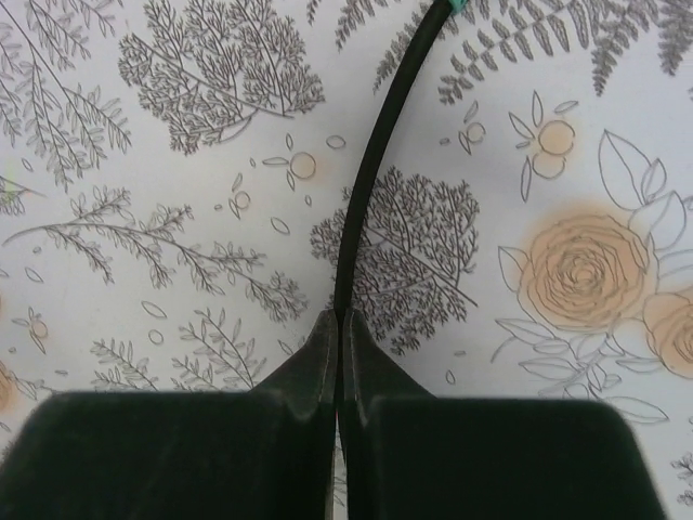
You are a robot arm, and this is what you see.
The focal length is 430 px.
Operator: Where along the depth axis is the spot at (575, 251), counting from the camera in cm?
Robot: 13.5
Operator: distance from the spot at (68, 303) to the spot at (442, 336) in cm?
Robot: 15.1
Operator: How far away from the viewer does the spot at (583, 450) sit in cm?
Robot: 3.1
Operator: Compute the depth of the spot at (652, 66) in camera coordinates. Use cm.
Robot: 12.2
